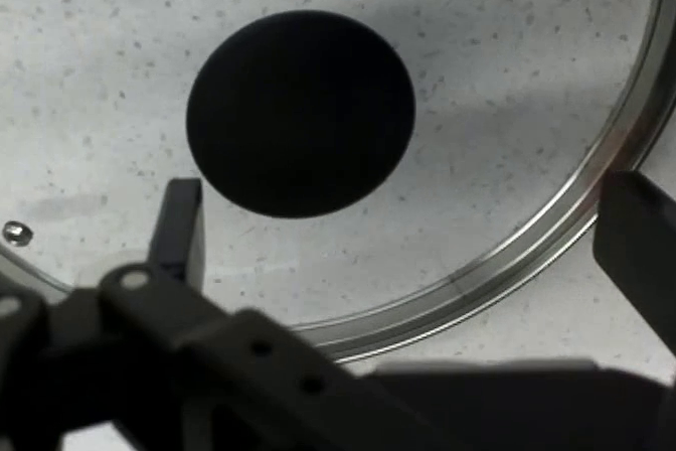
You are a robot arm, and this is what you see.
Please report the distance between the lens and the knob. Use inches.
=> 7
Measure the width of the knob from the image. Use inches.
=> 2
